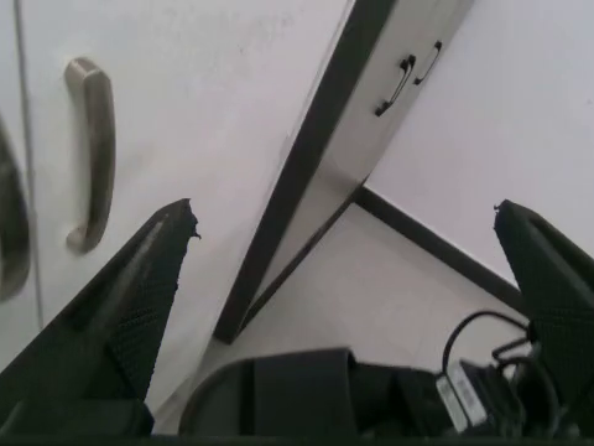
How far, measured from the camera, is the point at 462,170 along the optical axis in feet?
4.153

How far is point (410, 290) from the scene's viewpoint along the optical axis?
126.1 cm

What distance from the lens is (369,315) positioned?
1125 millimetres

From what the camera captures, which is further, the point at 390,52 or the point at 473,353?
the point at 473,353

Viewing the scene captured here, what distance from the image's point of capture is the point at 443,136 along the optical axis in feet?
4.082

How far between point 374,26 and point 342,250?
2.807 ft

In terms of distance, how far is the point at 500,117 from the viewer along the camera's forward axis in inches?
45.40

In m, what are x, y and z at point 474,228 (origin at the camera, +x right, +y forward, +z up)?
(0.602, 1.337, -0.019)

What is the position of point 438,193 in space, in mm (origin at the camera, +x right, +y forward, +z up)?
(476, 1335, 97)

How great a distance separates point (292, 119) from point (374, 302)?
0.871 meters

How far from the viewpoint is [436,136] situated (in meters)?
1.255

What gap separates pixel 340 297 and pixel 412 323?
0.238 metres

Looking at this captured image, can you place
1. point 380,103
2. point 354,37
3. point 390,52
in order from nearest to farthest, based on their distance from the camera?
1. point 354,37
2. point 390,52
3. point 380,103

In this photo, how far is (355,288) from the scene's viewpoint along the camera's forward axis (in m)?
1.176

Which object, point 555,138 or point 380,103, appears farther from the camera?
point 555,138

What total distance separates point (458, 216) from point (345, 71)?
3.271 feet

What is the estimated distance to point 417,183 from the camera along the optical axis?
1.350 m

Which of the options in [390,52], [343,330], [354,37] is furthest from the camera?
[343,330]

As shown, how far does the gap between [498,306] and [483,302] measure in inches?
2.43

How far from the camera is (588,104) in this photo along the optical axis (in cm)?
104.8

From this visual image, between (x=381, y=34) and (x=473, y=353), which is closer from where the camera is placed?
(x=381, y=34)

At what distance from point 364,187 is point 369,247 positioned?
0.231 metres

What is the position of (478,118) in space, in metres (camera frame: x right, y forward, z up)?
(0.542, 1.180, 0.312)
